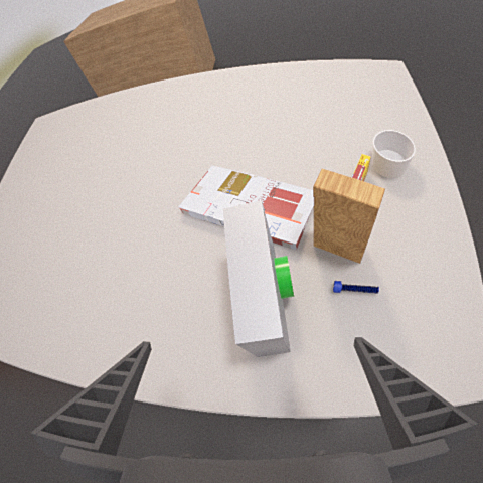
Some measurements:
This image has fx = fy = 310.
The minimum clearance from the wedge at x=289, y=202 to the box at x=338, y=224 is 16mm.
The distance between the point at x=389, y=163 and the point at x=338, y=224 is 128mm.
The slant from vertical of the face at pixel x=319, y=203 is 0 deg.
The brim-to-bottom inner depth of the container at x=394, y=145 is 33mm.
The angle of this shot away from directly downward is 29 deg.
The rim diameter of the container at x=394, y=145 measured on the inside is 50mm.
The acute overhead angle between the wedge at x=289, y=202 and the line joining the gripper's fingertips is 25 deg.
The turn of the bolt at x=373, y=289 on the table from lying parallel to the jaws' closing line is 11 deg.
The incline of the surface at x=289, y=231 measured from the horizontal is 11 deg.
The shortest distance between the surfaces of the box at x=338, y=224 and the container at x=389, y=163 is 100mm.
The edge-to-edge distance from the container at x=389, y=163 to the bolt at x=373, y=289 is 144mm.
